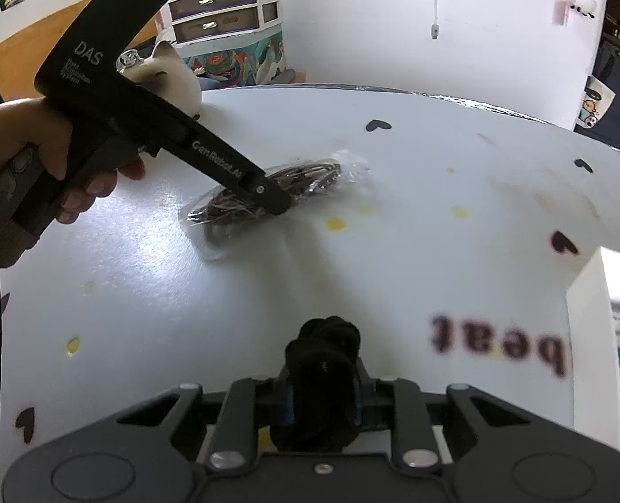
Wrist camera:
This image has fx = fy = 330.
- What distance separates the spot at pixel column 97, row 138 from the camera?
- 5.3 inches
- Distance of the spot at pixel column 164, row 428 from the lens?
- 2.5 inches
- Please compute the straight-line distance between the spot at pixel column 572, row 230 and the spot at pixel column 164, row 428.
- 12.4 inches
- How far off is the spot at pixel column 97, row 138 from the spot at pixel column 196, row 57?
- 39.2 inches
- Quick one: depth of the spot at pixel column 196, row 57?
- 35.3 inches
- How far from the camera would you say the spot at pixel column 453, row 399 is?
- 3.1 inches
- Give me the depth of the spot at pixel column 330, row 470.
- 2.0 inches
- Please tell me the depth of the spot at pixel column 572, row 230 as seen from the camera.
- 8.7 inches
